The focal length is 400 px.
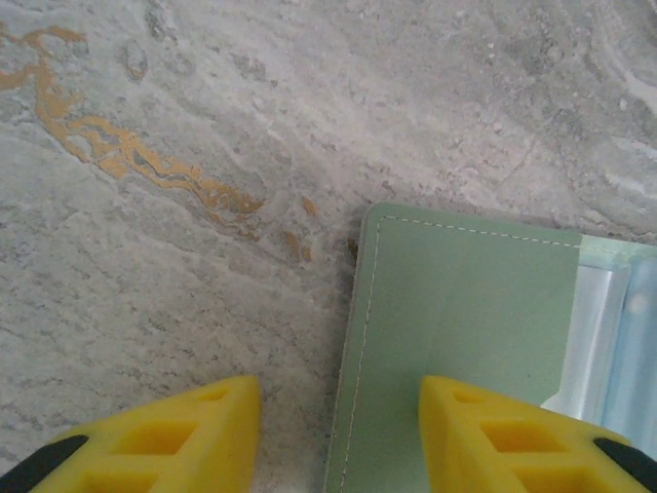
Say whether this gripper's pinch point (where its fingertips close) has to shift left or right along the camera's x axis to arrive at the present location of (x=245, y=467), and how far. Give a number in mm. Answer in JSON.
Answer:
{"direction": "left", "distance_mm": 19}

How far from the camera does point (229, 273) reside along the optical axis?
91 millimetres

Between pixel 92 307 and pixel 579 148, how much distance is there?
0.408 ft

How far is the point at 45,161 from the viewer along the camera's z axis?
3.23 inches

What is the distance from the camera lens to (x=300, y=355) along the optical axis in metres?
0.096

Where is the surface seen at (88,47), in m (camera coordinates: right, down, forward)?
(-0.050, -0.041, 0.082)

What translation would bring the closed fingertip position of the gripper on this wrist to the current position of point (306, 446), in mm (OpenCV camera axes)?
(-8, 14, 5)

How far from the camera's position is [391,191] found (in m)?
0.096

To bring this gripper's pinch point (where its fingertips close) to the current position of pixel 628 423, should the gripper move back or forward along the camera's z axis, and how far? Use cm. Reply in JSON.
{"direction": "forward", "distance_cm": 2.1}

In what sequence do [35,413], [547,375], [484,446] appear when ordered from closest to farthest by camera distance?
1. [484,446]
2. [35,413]
3. [547,375]

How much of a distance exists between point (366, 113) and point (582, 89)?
5.9 centimetres

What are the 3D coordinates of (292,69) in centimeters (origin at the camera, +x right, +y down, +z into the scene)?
(-0.9, -4.0, 9.0)

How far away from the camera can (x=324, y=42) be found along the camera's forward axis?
0.091 metres

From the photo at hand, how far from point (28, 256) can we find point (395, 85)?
0.089 metres

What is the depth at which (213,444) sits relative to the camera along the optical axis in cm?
6.2

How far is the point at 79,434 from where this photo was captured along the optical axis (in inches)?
2.52

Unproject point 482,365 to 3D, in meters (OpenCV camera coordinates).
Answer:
(0.038, 0.030, 0.102)

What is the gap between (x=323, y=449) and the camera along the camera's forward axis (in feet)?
0.324

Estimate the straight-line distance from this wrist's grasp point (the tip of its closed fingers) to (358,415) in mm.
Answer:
9

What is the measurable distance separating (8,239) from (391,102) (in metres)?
0.088

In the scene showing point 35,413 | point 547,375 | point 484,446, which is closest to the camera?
point 484,446

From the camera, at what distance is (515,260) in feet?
0.333

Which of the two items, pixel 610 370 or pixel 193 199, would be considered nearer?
pixel 193 199

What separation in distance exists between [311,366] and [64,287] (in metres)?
0.057

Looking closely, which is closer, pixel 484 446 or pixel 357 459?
pixel 484 446

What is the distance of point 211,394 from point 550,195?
95 mm

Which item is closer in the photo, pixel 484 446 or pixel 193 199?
pixel 484 446
